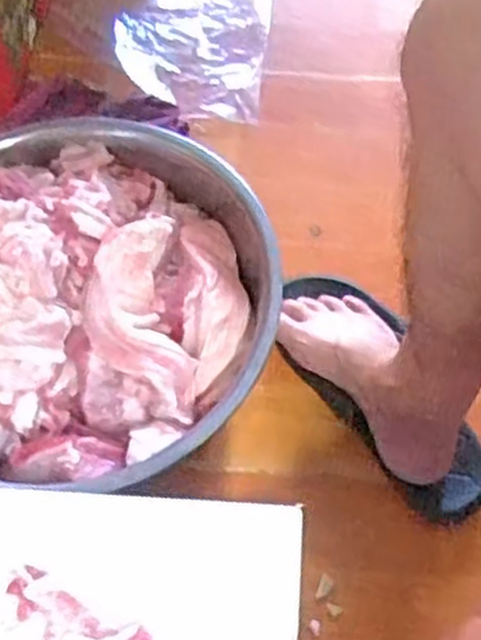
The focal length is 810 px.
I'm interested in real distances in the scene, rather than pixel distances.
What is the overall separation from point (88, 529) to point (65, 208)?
0.349 metres

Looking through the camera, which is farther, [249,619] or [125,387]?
[125,387]

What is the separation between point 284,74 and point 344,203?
19.6 cm

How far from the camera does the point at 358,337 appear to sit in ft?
2.472

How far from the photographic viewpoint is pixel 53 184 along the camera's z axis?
77.8 cm

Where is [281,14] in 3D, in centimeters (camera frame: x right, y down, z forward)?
(5.2, -39.3, 101.1)

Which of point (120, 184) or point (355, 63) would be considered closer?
point (120, 184)

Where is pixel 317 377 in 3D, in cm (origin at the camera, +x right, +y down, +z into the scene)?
(7.4, 5.4, 77.9)

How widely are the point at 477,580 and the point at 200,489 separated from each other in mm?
260

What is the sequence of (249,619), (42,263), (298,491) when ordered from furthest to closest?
(298,491)
(42,263)
(249,619)

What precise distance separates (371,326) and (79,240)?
11.23 inches

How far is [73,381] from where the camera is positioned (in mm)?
750

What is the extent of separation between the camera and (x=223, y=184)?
77.9 cm

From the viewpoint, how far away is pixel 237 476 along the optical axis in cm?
77.2

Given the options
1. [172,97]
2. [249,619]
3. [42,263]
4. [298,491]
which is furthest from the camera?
[172,97]

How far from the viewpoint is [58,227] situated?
75.3cm

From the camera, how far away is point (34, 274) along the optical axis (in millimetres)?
695

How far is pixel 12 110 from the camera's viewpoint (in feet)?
3.019

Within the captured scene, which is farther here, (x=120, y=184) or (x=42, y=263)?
(x=120, y=184)

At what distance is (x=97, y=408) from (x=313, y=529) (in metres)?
0.223

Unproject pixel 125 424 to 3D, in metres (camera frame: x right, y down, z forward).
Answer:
(-0.101, 0.091, 0.733)

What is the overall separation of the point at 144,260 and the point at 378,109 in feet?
1.288

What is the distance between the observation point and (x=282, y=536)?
0.494 m
